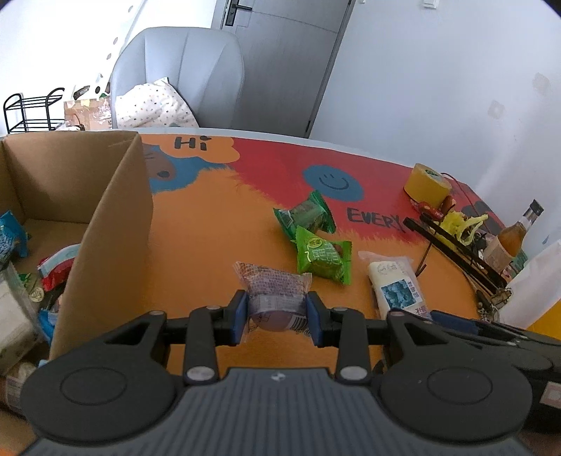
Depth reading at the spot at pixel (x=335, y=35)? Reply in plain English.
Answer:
1403 mm, roughly.
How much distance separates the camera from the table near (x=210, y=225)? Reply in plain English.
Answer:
It's about 258 mm away.
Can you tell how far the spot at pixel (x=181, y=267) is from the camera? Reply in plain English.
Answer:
About 215 mm from the camera.
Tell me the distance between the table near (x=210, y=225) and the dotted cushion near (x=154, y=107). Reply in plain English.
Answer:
688 mm
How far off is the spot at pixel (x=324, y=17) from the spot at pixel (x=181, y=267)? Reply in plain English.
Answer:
The distance is about 1908 mm.
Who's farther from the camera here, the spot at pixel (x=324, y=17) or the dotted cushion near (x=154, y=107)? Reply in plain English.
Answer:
The spot at pixel (x=324, y=17) is more distant.
